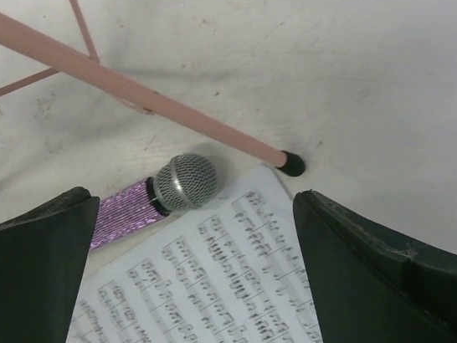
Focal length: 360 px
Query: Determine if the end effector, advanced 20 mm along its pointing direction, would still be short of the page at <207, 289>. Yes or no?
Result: yes
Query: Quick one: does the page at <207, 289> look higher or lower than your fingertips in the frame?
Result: lower
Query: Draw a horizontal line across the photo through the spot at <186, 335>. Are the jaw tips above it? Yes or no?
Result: yes
